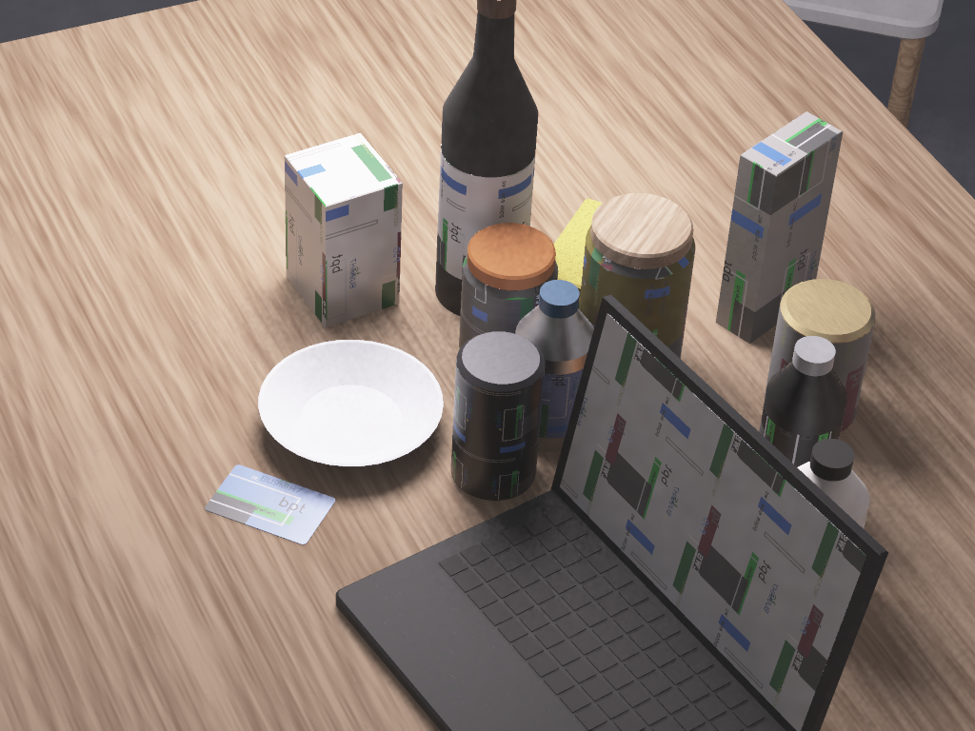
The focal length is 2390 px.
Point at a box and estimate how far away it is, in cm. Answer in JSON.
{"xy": [343, 229], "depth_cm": 190.7}
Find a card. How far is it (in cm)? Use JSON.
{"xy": [270, 504], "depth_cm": 181.6}
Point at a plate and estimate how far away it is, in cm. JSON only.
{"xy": [350, 403], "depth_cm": 189.8}
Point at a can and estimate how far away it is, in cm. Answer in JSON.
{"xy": [497, 415], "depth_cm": 176.5}
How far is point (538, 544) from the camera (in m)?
1.781
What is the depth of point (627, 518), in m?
1.755
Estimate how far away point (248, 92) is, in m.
2.204
